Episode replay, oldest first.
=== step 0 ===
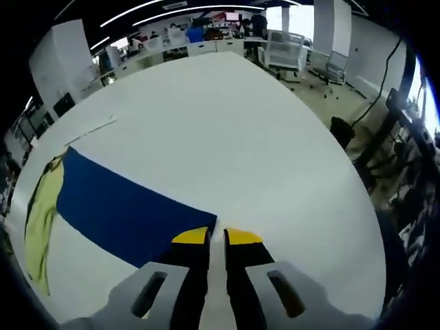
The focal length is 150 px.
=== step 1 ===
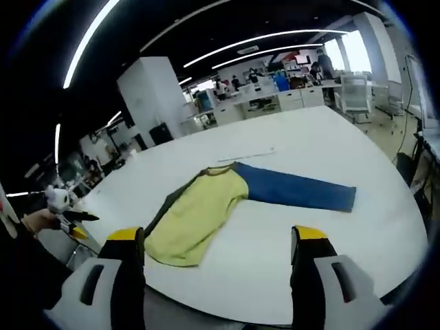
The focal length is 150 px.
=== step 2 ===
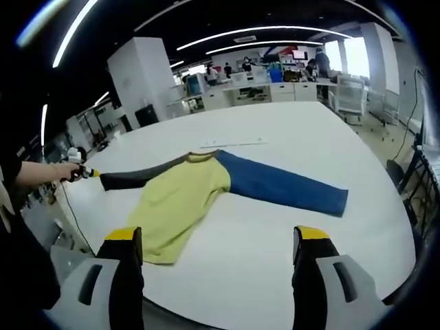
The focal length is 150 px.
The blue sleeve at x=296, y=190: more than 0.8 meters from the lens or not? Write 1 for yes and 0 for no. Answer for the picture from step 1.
0
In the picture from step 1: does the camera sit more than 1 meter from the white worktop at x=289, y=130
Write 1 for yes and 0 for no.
0
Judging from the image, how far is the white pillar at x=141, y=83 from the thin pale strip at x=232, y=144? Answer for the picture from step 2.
Looks like 2.888 meters.
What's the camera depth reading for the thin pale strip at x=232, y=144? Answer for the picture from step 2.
0.588 meters from the camera.
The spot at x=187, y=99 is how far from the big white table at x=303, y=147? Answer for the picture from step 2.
2.408 meters
